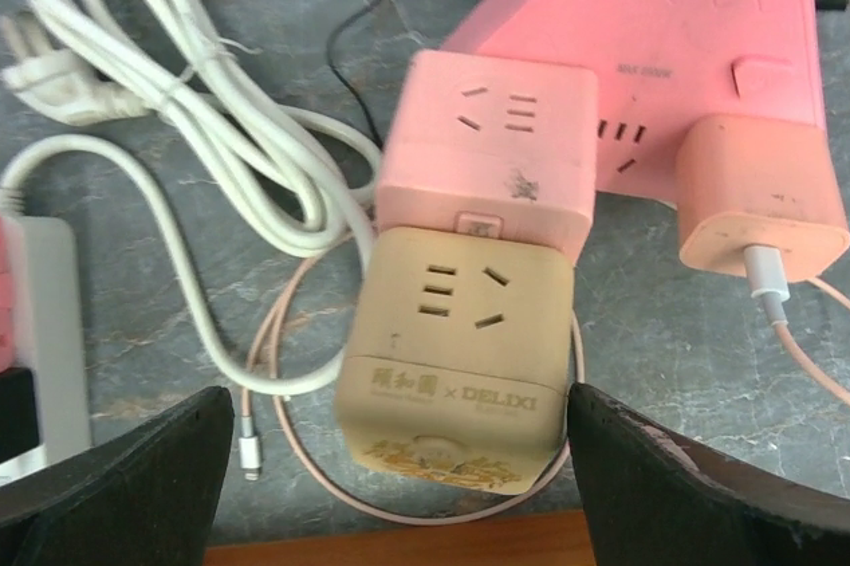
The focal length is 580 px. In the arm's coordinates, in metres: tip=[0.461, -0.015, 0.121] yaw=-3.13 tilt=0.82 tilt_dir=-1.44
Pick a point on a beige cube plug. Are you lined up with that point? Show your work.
Beige cube plug: at (452, 385)
Going straight down, the gripper lands at: (397, 395)
Offset right in the picture ≈ 0.014 m
Offset up in the picture ≈ 0.005 m
Picture right, in the arm's axes = (cos(yaw), sin(yaw)) = (cos(-3.13), sin(-3.13)) = (-1.000, -0.012)
Picture up, in the arm's axes = (-sin(yaw), cos(yaw)) = (0.012, -1.000)
Move = offset right * picture right + offset up * picture up = 0.014 * (-1.000, -0.012) + 0.005 * (0.012, -1.000) = (-0.014, -0.005) m
Target = tip + move = (0.461, -0.015) + (-0.014, -0.005) = (0.447, -0.020) m
Length of the move = sqrt((-0.014)^2 + (-0.005)^2) = 0.015 m
Lined up (within 0.02 m)? 0.015 < 0.02, so yes
